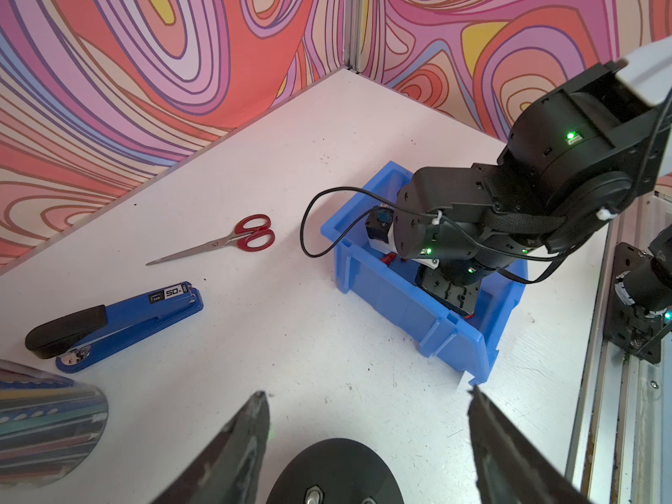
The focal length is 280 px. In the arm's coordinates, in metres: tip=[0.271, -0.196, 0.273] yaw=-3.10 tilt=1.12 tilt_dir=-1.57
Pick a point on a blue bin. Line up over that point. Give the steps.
Blue bin: pixel (402, 301)
Going straight down, the gripper lands at: (345, 447)
Offset right in the picture ≈ 0.060 m
Offset up in the picture ≈ 0.132 m
Picture right, in the arm's axes = (cos(yaw), sin(yaw)) = (cos(-3.10), sin(-3.10)) = (-0.999, -0.042)
Picture up, in the arm's axes = (-sin(yaw), cos(yaw)) = (0.042, -0.999)
Move = offset right × picture right + offset up × picture up = 0.060 × (-0.999, -0.042) + 0.132 × (0.042, -0.999) = (-0.054, -0.134) m
Target = tip + move = (0.271, -0.196) + (-0.054, -0.134) = (0.217, -0.330) m
Distance to move = √((-0.054)² + (-0.134)²) = 0.144 m
Lined up before moving (within 0.02 m)? 0.144 ≥ 0.02, so no
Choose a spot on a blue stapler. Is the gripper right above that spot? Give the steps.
Blue stapler: pixel (114, 321)
Going straight down, the gripper lands at: (345, 447)
Offset right in the picture ≈ -0.262 m
Offset up in the picture ≈ 0.110 m
Picture right, in the arm's axes = (cos(yaw), sin(yaw)) = (cos(-3.10), sin(-3.10)) = (-0.999, -0.042)
Picture up, in the arm's axes = (-sin(yaw), cos(yaw)) = (0.042, -0.999)
Move = offset right × picture right + offset up × picture up = -0.262 × (-0.999, -0.042) + 0.110 × (0.042, -0.999) = (0.266, -0.099) m
Target = tip + move = (0.271, -0.196) + (0.266, -0.099) = (0.537, -0.295) m
Distance to move = √(0.266² + (-0.099)²) = 0.284 m
Lined up (within 0.02 m)? 0.284 ≥ 0.02, so no
